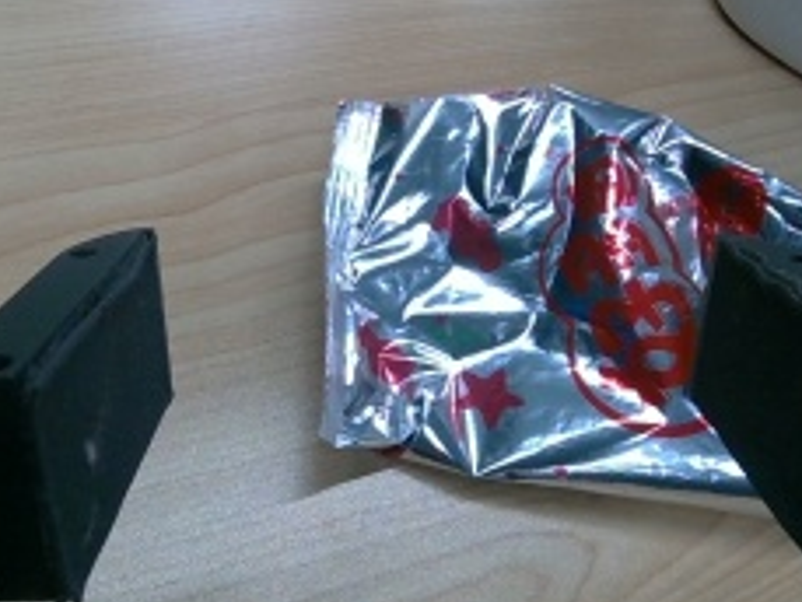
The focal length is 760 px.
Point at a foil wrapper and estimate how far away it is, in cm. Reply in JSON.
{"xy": [530, 208], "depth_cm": 18.4}
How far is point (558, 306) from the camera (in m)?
0.18
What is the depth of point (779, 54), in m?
0.28
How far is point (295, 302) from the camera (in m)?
0.19
